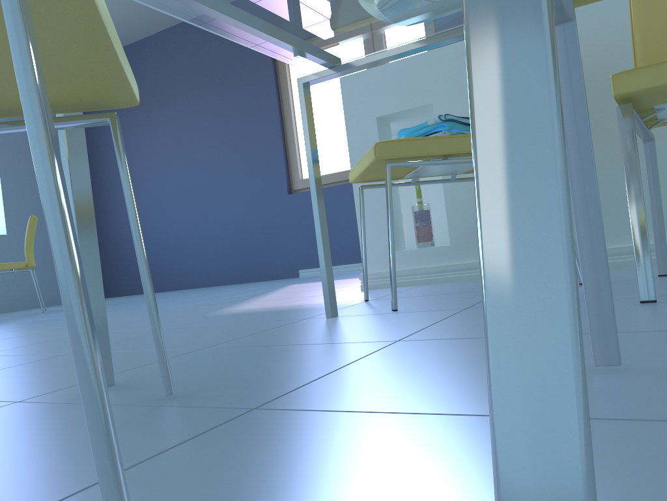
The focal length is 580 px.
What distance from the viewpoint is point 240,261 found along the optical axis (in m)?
5.23

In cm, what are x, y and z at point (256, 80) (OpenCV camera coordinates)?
(-67, -148, 504)

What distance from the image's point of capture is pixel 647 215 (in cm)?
169

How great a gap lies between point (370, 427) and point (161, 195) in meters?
5.54

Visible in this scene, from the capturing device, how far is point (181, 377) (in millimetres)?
787

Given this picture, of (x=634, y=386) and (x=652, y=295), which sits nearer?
(x=634, y=386)

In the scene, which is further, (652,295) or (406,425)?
(652,295)

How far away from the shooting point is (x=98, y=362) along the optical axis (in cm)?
31

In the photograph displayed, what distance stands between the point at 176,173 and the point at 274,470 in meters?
5.45

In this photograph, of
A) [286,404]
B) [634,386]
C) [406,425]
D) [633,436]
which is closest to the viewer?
[633,436]

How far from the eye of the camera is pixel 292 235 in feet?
16.2

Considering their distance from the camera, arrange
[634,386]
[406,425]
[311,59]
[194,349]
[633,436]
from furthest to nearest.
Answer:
[311,59]
[194,349]
[634,386]
[406,425]
[633,436]

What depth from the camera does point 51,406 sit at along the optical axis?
696 mm

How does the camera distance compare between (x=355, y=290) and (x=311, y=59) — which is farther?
(x=355, y=290)

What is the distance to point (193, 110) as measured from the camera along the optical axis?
5.41 metres

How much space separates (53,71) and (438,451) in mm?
465

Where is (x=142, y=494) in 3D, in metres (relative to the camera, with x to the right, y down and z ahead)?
(-0.12, 0.16, 0.37)

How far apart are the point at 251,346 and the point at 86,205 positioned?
0.37m

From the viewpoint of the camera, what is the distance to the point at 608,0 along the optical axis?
1.71 meters

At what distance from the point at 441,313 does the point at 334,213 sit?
361cm

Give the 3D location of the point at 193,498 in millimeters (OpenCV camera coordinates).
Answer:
(-87, 152, 356)

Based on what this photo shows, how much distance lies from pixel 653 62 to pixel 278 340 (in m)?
0.99

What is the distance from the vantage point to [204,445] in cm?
46
